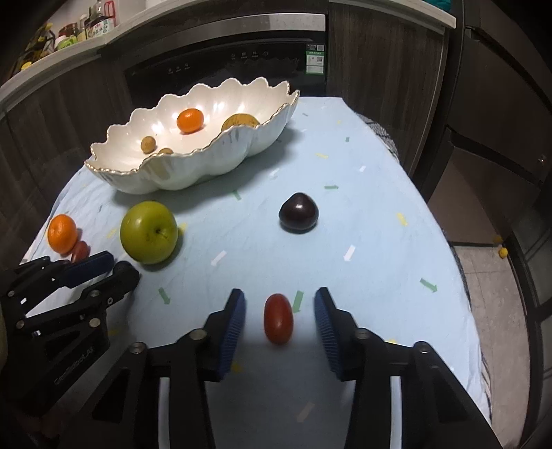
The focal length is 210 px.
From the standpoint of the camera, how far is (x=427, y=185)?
1.748 ft

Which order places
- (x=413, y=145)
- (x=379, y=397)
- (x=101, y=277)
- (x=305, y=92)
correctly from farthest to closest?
1. (x=413, y=145)
2. (x=305, y=92)
3. (x=101, y=277)
4. (x=379, y=397)

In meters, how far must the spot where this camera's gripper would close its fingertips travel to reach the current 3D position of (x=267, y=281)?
0.01

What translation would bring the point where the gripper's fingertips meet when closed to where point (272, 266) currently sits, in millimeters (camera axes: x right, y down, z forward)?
(-6, -17, 16)

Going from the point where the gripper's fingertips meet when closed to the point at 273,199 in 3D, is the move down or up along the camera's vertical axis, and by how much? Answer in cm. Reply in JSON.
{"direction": "up", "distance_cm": 7.1}

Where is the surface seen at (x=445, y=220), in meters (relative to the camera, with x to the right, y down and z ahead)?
(0.594, -0.064, 0.587)

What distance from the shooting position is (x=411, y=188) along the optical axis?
183mm

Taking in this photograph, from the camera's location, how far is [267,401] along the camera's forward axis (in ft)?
0.29

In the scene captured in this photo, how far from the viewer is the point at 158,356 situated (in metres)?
0.07

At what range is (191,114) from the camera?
265 mm

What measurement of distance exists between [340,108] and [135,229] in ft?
1.22

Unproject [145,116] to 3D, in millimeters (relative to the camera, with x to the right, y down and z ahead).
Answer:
(-228, -208, 266)

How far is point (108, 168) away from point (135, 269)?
157mm

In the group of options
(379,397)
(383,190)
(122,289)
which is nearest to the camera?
(379,397)

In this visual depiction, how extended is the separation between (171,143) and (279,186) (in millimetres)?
205

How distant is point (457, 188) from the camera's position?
1.543ft

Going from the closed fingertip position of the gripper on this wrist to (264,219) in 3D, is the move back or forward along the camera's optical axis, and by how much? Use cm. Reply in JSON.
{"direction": "forward", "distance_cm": 4.4}

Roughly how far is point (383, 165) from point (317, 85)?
377 millimetres

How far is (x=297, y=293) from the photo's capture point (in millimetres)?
132

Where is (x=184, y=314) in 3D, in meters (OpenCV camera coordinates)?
(-0.063, 0.051, 0.124)

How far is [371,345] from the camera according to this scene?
0.07 meters

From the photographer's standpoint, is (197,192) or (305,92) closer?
(197,192)

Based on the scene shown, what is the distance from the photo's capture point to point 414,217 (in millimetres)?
161

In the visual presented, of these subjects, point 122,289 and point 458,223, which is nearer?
point 122,289

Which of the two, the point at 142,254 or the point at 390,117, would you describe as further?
the point at 390,117

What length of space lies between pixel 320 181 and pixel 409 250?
105 mm

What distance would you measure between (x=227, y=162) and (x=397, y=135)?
0.57 meters
